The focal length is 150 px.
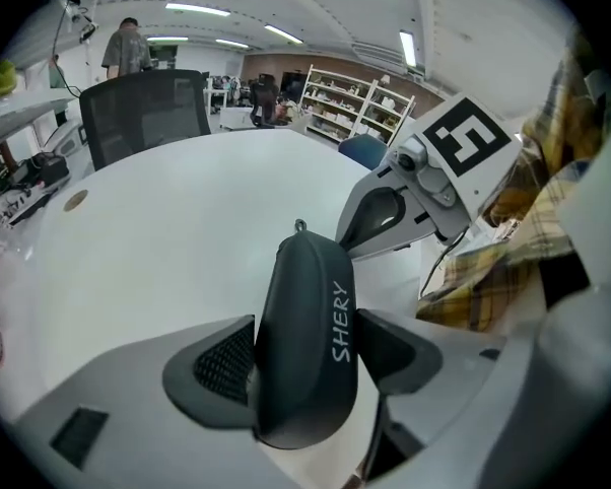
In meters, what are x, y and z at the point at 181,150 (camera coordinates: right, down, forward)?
(-0.282, -0.211, 0.255)

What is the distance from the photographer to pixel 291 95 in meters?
3.41

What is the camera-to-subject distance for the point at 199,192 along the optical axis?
0.20 m

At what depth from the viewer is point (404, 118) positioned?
2.51 meters

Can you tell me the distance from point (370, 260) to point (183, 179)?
0.32 metres

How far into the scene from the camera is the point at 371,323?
0.291 feet

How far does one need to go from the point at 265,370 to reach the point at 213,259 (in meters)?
0.11

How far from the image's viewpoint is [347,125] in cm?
335.7

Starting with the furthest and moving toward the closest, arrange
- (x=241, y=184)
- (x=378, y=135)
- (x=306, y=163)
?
(x=378, y=135)
(x=306, y=163)
(x=241, y=184)

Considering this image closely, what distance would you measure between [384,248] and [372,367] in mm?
101

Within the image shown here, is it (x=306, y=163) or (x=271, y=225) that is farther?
(x=306, y=163)

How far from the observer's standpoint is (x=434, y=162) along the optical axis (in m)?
0.10

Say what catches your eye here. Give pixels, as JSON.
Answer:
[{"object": "black glasses case", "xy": [300, 286]}]

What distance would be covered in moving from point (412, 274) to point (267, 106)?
277.0cm

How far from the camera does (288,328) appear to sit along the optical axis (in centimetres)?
9.1

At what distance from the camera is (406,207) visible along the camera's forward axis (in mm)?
126

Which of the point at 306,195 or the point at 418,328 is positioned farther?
the point at 306,195

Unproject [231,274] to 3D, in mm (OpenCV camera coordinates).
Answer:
(-72, 30, 141)
